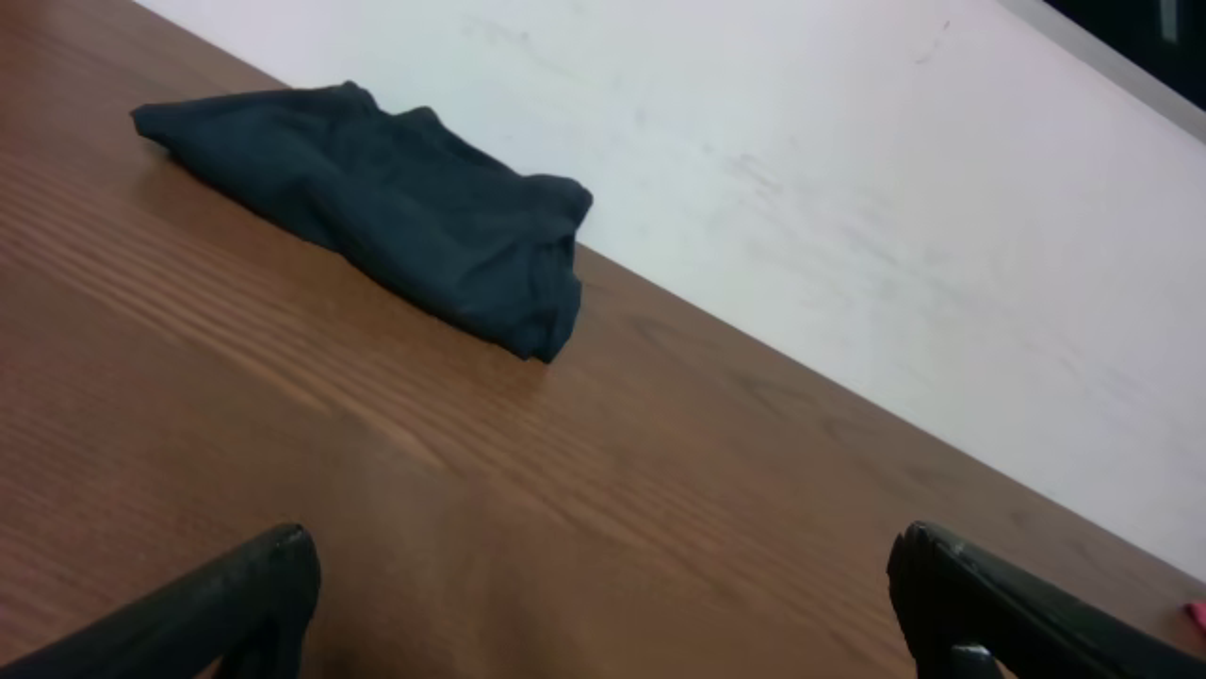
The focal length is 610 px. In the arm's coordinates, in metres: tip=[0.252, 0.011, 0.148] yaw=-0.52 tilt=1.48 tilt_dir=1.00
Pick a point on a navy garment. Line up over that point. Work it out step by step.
Navy garment: at (362, 178)
Spot straight below the gripper: below the picture
Error right in the picture ≈ -0.122 m
Error up in the picture ≈ 0.351 m
Picture right, in the arm's axes = (cos(yaw), sin(yaw)) = (cos(-0.52), sin(-0.52)) = (0.868, -0.497)
Picture up, in the arm's axes = (-sin(yaw), cos(yaw)) = (0.497, 0.868)
Move = error right · picture right + error up · picture up = -0.122 · (0.868, -0.497) + 0.351 · (0.497, 0.868) = (0.069, 0.365) m
Target = tip + move = (0.252, 0.011) + (0.069, 0.365) = (0.321, 0.376) m
Distance to move = √(0.069² + 0.365²) = 0.371 m
Already lined up (within 0.02 m)? 0.371 ≥ 0.02, so no
